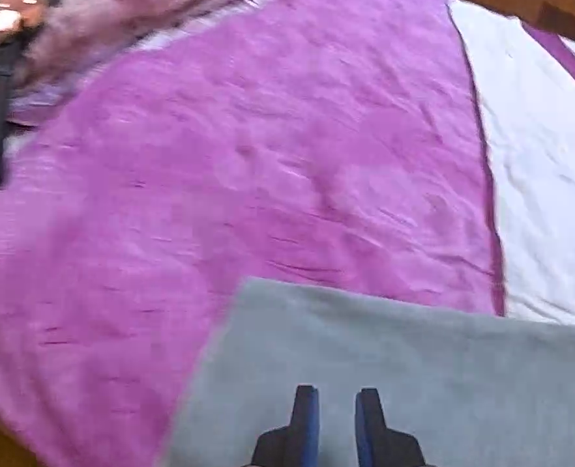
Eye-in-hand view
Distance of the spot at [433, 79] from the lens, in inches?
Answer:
The spot at [433, 79] sits about 18.4 in away.
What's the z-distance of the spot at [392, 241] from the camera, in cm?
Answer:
Close to 22.6 cm.
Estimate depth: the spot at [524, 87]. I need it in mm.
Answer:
Roughly 515 mm from the viewpoint.
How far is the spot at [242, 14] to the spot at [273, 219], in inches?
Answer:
My estimate is 21.8 in.
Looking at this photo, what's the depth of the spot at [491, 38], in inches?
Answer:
Maybe 29.4 in.
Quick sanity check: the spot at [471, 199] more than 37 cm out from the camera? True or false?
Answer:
false
